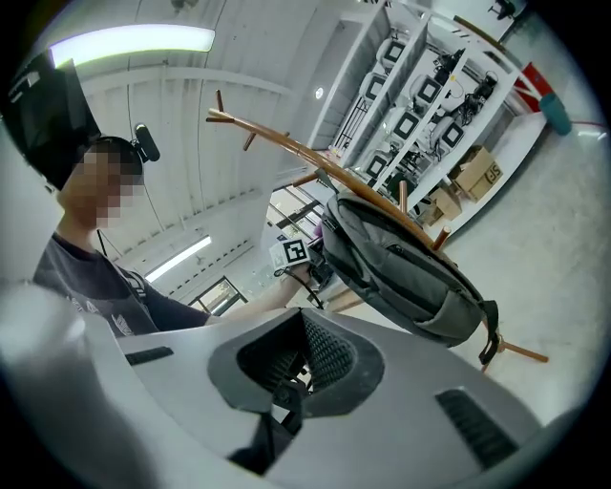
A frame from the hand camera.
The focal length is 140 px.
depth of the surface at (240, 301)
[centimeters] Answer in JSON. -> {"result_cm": 346.4}
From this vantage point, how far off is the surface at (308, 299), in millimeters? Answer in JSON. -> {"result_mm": 3703}
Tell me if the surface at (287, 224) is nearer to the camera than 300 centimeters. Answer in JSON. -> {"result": false}
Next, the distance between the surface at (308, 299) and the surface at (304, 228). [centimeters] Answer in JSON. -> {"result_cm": 301.3}
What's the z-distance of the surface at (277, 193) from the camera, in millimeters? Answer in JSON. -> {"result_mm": 6364}
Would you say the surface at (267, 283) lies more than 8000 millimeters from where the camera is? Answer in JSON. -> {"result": false}
